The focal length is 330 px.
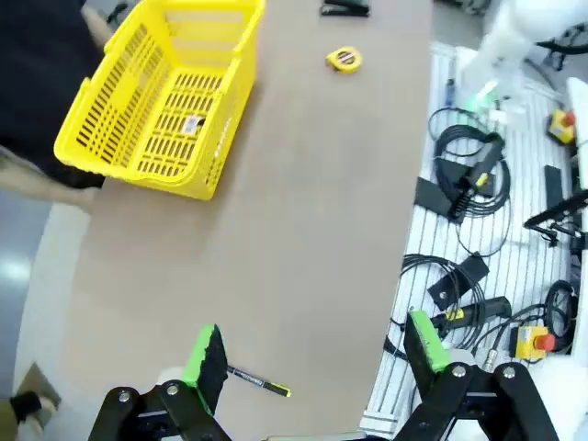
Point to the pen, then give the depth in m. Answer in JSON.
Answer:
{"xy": [259, 380], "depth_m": 0.497}

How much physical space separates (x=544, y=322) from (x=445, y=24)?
6.489 ft

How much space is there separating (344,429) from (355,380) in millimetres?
89

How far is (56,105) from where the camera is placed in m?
0.53

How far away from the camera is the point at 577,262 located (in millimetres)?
649

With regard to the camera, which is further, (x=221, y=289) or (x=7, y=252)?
(x=7, y=252)

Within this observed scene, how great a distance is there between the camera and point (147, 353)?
522 millimetres

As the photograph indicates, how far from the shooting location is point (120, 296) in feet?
1.80

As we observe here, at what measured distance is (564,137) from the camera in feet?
2.28

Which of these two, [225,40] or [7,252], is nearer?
[225,40]

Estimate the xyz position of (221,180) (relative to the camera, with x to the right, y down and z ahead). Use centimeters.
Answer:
(-12.8, -7.6, 59.2)

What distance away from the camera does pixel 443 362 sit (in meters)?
0.09

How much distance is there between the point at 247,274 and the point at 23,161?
1.897 ft

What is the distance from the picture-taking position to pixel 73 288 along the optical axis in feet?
1.82

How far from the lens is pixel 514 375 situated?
7.9 cm

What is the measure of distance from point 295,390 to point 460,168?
0.61 meters

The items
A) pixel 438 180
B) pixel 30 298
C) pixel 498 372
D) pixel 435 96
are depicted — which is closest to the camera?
pixel 498 372

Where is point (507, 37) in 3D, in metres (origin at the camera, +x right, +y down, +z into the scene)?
(0.480, -0.412, 0.546)
